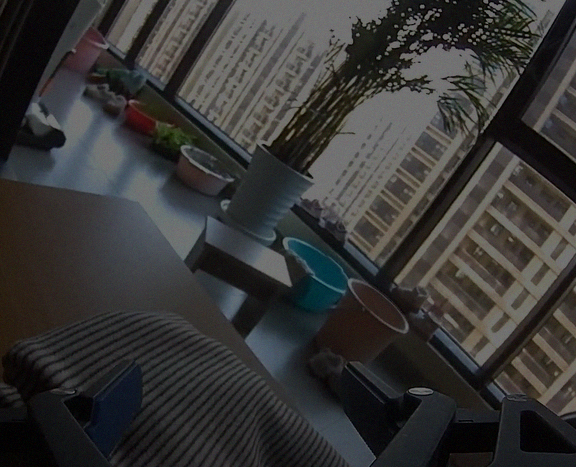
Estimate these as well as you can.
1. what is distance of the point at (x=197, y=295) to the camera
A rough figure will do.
approximately 0.4 m
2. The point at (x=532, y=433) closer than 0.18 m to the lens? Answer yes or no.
yes
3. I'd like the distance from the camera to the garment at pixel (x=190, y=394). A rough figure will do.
approximately 0.2 m
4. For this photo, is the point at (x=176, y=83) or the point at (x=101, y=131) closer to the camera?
the point at (x=101, y=131)
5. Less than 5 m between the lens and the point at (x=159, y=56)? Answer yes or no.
yes
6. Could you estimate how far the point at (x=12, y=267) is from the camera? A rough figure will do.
approximately 0.3 m
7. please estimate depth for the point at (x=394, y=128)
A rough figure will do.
approximately 2.1 m
